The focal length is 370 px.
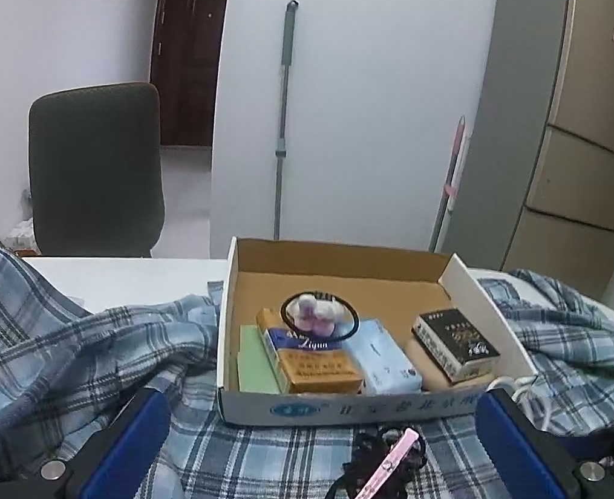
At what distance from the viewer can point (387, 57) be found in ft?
3.812

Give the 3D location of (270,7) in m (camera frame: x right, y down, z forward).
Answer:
(-0.130, -0.827, 1.069)

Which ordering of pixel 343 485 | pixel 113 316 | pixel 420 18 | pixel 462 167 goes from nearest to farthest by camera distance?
pixel 343 485, pixel 113 316, pixel 420 18, pixel 462 167

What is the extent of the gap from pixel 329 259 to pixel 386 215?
1114 millimetres

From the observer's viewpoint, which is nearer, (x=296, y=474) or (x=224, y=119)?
(x=296, y=474)

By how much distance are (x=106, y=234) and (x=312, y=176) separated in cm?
75.0

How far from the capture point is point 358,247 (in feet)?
1.227

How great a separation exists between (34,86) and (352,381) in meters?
2.403

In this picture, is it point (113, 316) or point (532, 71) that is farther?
point (532, 71)

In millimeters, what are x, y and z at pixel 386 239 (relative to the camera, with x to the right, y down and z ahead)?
(324, -42, 1493)

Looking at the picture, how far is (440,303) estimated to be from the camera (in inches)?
14.70

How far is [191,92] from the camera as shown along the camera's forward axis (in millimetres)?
3514

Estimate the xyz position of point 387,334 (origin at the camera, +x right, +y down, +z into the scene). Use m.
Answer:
(0.065, 0.068, 0.291)

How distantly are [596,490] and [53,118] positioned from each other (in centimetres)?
98.7

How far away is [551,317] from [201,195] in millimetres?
2618

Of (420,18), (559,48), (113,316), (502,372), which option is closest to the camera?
(113,316)

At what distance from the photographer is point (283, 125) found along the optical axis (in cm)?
124.7

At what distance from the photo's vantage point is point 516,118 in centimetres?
96.9

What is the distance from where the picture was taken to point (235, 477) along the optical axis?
0.190 meters

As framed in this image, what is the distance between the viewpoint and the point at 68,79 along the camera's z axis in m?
1.973

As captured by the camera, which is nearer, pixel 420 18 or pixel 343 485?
pixel 343 485

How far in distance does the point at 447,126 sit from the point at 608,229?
0.696m

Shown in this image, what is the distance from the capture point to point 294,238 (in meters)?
1.469
